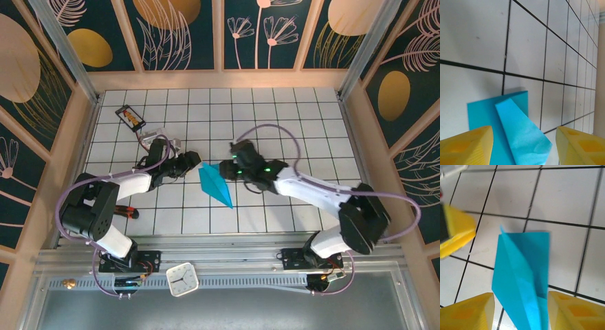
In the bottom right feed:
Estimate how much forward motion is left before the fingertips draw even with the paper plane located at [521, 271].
98 millimeters.
